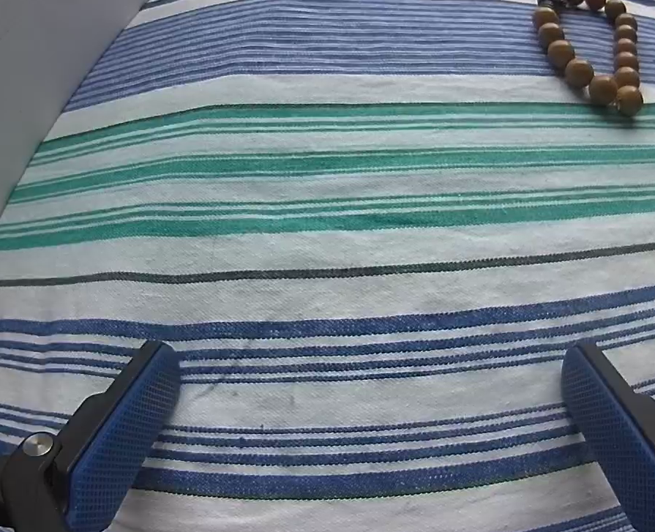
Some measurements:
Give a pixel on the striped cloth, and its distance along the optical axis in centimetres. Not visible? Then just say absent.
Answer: (374, 189), 13 centimetres
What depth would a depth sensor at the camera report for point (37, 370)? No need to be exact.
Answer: 12 centimetres.
